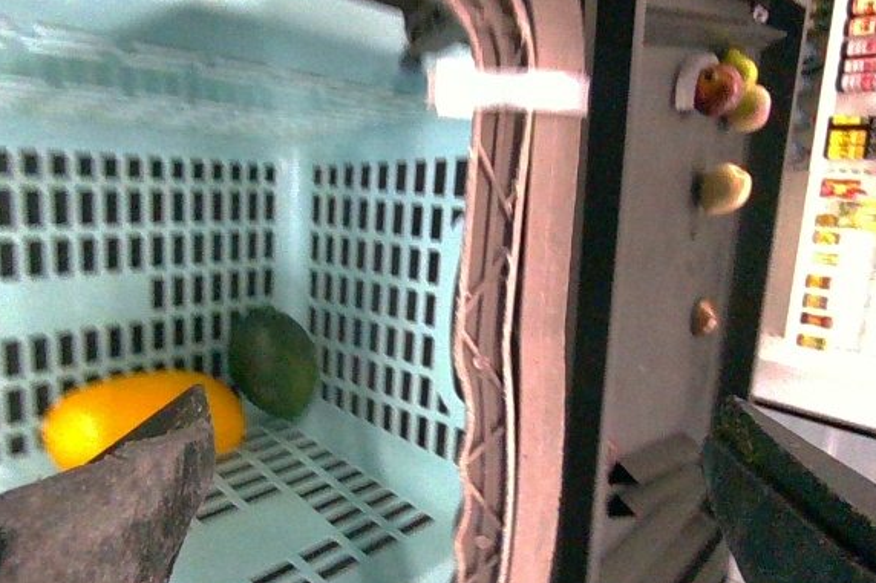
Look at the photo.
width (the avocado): 6 cm.
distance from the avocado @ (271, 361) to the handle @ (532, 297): 29 cm.
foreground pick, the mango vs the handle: The handle.
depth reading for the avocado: 40 cm.
